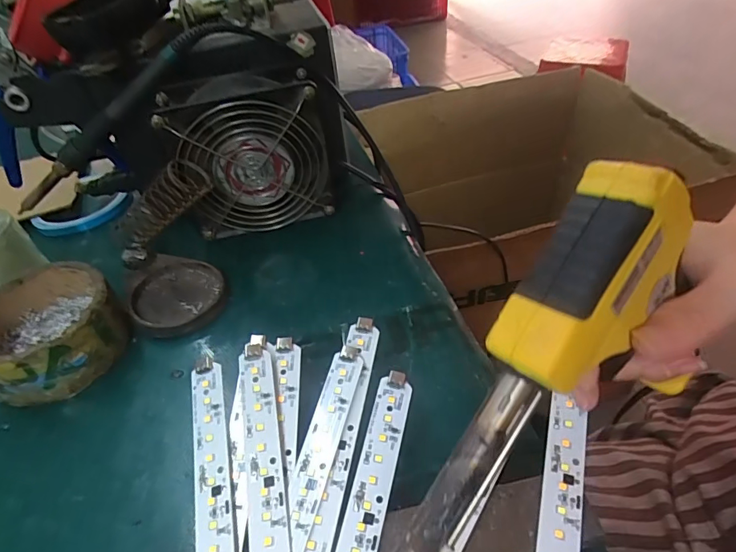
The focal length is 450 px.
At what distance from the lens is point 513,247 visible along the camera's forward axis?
1.826 feet

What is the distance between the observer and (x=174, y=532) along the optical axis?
226 millimetres

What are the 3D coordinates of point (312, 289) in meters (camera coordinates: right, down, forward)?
(-0.041, 0.011, 0.341)

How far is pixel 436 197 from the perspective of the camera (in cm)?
96.4

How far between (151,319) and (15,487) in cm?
11.8

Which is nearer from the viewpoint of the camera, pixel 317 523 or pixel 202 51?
pixel 317 523

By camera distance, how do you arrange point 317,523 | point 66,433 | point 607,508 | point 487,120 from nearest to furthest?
1. point 317,523
2. point 66,433
3. point 607,508
4. point 487,120

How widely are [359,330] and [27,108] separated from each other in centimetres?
28.5

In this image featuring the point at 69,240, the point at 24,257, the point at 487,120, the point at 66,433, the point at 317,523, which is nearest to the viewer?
the point at 317,523

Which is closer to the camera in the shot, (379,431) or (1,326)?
(379,431)

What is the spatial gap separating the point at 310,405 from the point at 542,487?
0.431 ft

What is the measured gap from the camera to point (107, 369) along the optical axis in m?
0.30

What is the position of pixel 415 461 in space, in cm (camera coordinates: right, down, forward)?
(2.6, 9.8, 24.2)

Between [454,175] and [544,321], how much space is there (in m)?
0.81

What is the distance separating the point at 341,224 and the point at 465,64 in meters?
1.44

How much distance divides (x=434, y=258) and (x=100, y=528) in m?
0.41

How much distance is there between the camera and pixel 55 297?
0.33 m

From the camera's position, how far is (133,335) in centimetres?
31.9

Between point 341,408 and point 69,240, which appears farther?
point 69,240

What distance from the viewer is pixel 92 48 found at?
0.989ft

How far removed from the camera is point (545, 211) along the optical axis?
1.02 meters

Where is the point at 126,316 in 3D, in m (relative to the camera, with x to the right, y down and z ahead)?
(-0.168, 0.028, 0.316)

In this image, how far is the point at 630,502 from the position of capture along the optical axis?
304 mm
